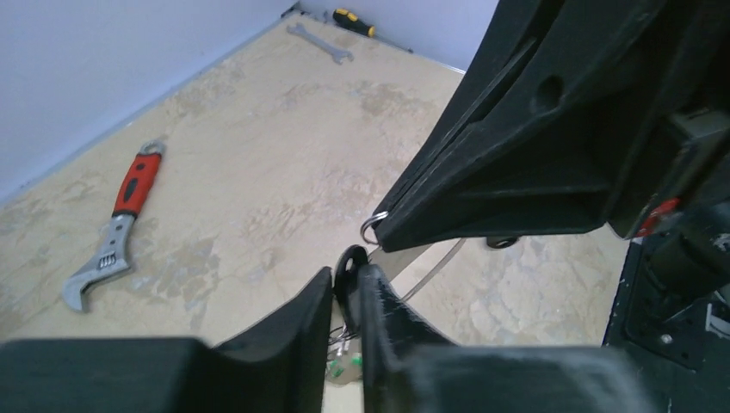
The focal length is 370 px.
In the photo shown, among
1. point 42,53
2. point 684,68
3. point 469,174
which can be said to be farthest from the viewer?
point 42,53

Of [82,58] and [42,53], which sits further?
[82,58]

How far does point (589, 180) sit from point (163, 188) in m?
0.517

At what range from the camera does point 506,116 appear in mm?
101

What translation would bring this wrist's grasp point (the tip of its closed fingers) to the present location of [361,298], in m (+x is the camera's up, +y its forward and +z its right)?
(-0.005, -0.026, 0.005)

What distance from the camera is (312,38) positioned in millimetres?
712

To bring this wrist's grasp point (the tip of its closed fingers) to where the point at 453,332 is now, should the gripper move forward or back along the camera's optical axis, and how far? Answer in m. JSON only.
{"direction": "forward", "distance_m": 0.239}

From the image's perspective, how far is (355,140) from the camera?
552mm

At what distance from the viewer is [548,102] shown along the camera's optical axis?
93 millimetres

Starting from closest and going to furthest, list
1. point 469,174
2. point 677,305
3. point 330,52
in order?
point 469,174
point 677,305
point 330,52

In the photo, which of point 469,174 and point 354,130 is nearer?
point 469,174

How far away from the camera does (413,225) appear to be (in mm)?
132

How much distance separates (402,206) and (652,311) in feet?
1.337

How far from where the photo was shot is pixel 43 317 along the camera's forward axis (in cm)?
39.3

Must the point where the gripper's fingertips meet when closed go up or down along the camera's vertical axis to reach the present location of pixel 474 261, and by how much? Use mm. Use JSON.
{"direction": "down", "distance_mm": 37}

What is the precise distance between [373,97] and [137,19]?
37.5 cm

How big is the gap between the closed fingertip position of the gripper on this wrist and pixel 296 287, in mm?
285

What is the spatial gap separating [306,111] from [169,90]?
24.5 centimetres

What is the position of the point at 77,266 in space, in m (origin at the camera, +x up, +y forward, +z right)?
(-0.066, 0.429, -0.345)

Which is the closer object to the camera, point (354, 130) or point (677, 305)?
point (677, 305)

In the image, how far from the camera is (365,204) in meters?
0.483

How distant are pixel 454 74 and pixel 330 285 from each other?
611 mm

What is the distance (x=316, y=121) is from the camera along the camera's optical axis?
0.576 m

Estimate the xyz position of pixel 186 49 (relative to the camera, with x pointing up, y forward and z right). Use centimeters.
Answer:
(27.9, 63.9, -32.1)

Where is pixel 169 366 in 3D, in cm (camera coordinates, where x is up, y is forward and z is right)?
(-1.4, 3.3, -1.8)

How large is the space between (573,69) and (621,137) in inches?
1.27

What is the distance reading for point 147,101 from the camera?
23.93 inches
